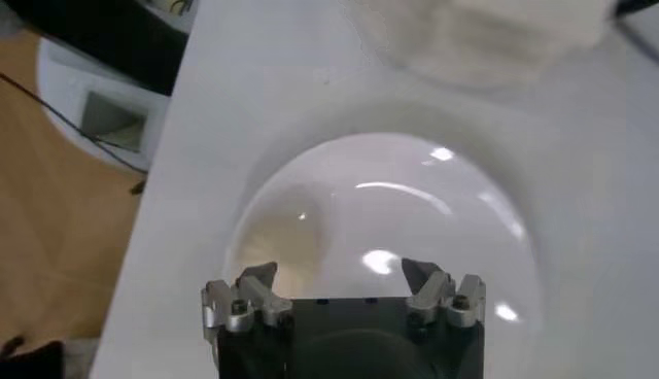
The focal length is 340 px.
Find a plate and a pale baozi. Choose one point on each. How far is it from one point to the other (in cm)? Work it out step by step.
Plate: pixel (432, 237), depth ≈ 35.8 cm
Pale baozi: pixel (287, 232), depth ≈ 34.5 cm
Offset in the image plane ≈ 15.2 cm
Depth offset = 35.8 - 34.5 = 1.3 cm
Distance = √(offset in the image plane² + depth offset²) = √(15.2² + 1.3²) = 15.3 cm
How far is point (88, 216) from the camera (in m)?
1.09
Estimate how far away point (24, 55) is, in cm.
111.7
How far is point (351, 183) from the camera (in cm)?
35.1
